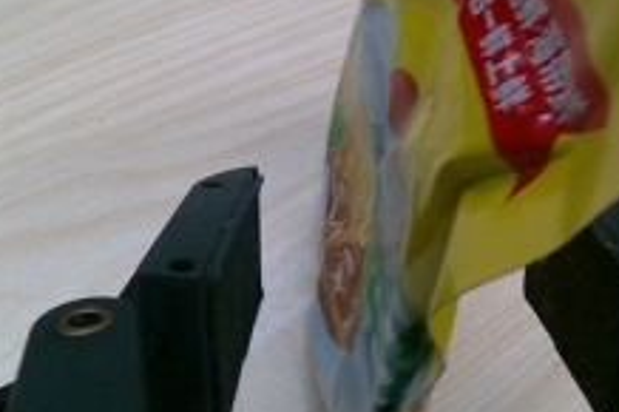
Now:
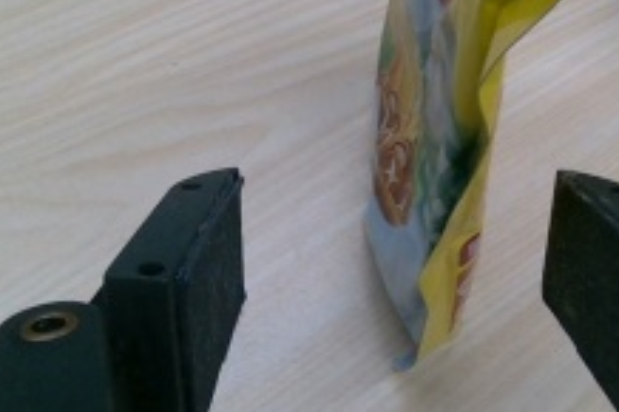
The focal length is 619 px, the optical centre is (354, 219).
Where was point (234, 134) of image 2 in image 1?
[163, 209]
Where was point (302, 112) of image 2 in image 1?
hidden
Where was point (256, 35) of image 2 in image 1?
[196, 87]
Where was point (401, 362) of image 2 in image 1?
out of view
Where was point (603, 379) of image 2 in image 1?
on the gripper
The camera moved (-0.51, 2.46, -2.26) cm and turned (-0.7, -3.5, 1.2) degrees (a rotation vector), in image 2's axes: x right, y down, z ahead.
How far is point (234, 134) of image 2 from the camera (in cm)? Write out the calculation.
In image 1: (163, 209)
Lens distortion: small
With the camera's turn undone = (163, 209) rotated by (0.7, 3.5, -1.2) degrees = (203, 205)
Disparity in y = 205 - 134 = 71 px
Pixels from centre = 205 - 219 = -14 px
Depth = (focal length × move down - pixels from centre × move ahead) / disparity = (619 × 2.46 - (-14) × (-2.26)) / 71 = (1522.74 - 31.64) / 71 = 1491.1 / 71 = 21.0 cm
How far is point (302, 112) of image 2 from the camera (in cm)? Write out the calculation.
In image 1: hidden, so can't triangulate
Estimated depth ≈ 22.2 cm
